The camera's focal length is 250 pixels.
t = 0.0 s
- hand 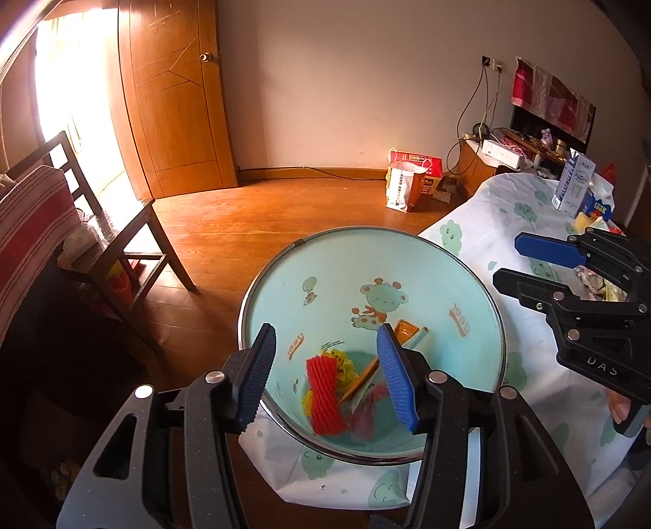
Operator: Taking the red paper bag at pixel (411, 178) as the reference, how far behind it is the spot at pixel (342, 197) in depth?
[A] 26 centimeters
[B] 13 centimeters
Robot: [A] 26 centimeters
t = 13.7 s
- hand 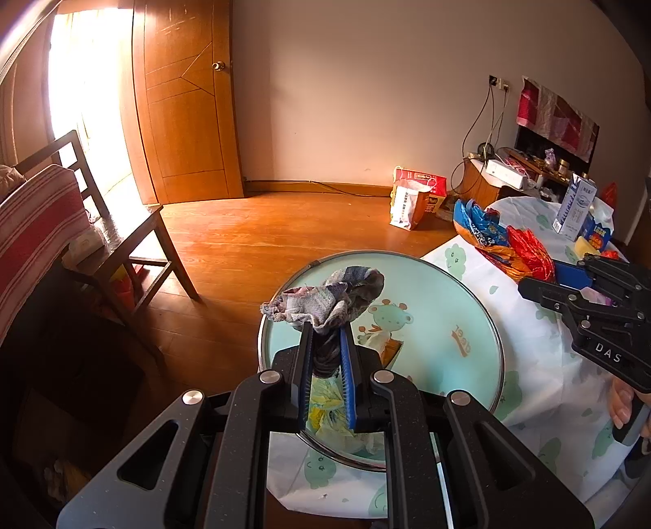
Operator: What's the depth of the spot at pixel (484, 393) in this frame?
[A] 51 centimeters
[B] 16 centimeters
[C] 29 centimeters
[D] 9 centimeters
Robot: [B] 16 centimeters
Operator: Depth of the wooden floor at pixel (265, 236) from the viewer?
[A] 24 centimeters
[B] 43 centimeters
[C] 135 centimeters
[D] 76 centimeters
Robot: [C] 135 centimeters
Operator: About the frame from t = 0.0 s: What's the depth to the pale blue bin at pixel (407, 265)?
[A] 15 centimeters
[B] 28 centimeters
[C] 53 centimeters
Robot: [B] 28 centimeters
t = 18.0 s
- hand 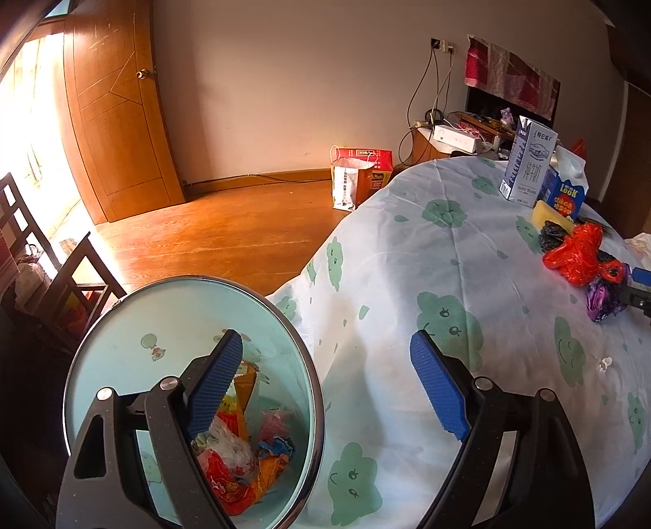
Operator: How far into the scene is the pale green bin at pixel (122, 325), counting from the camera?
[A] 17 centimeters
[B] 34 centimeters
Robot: [A] 17 centimeters
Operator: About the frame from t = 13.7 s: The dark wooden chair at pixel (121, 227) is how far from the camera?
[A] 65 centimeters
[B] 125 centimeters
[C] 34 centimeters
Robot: [A] 65 centimeters
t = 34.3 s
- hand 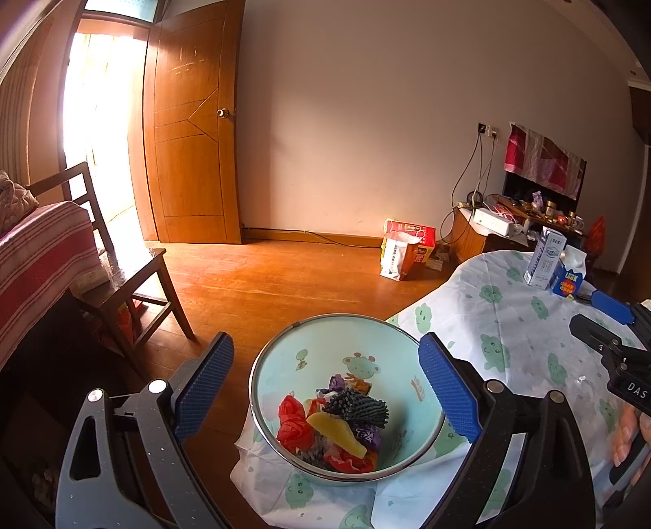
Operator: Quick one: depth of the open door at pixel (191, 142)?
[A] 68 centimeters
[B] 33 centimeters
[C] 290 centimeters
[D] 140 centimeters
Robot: [D] 140 centimeters
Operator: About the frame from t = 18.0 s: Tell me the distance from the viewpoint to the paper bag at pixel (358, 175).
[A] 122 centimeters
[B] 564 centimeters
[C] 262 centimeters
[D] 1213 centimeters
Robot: [A] 122 centimeters
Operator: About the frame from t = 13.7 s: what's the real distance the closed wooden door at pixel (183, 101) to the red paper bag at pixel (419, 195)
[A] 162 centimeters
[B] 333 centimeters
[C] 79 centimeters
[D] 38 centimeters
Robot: [A] 162 centimeters
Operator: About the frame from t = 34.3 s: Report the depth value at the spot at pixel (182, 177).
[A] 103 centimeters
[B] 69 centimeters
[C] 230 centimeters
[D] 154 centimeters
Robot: [D] 154 centimeters
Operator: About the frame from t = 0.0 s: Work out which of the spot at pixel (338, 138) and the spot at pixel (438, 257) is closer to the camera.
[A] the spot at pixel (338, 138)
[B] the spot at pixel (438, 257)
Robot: [B] the spot at pixel (438, 257)
